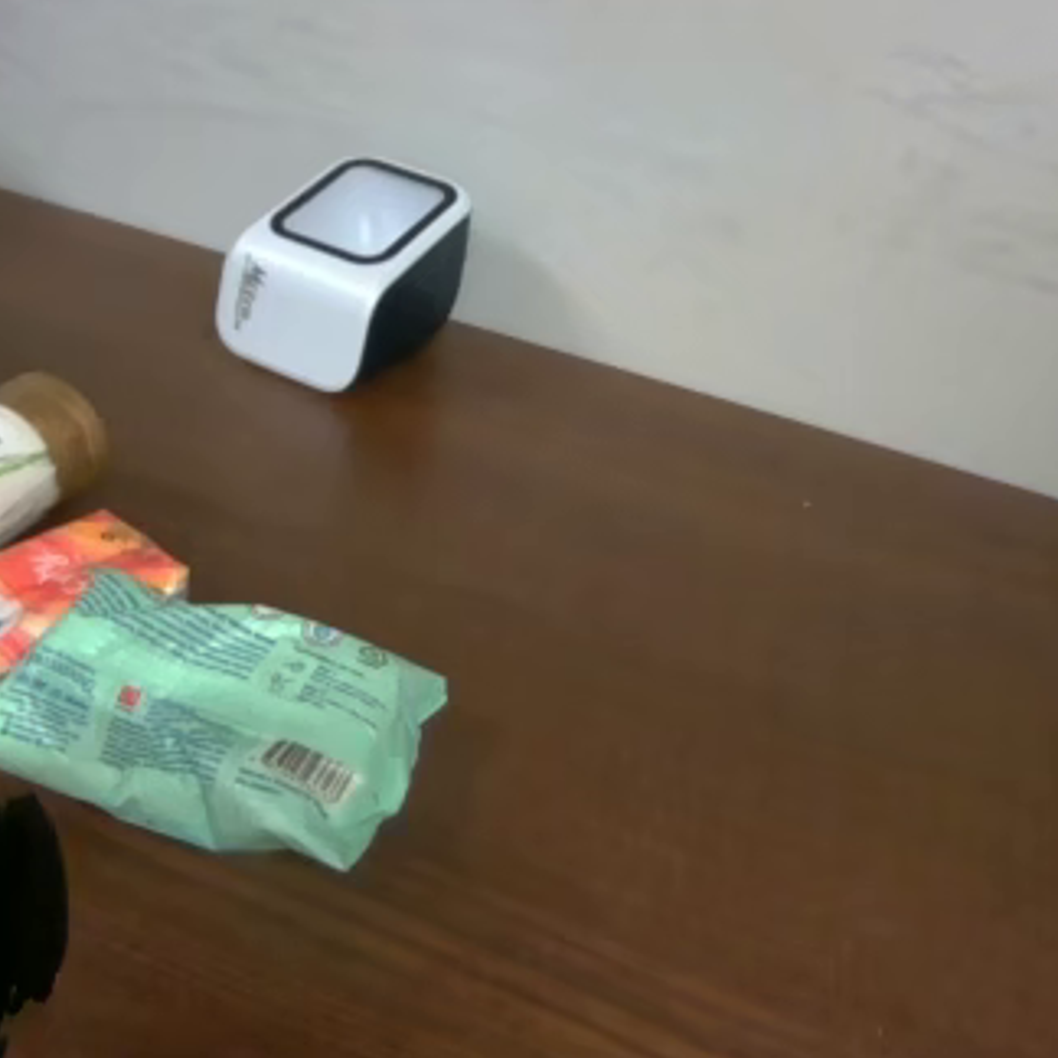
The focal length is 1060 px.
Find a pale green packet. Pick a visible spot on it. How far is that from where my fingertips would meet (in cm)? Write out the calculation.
Where the fingertips would meet: at (553, 868), depth ~ 9.5 cm
Pale green packet: at (213, 716), depth ~ 29.0 cm
Forward = object depth - fingertip depth = 29.0 - 9.5 = 19.5 cm
Right of the fingertips ~ -9.3 cm
Down from the fingertips ~ 3.0 cm
Distance = sqrt(forward**2 + right**2 + down**2) = sqrt(19.5**2 + (-9.3)**2 + 3.0**2) = 21.8 cm
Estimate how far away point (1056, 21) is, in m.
0.490
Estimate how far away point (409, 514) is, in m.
0.454
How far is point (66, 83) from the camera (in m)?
0.656
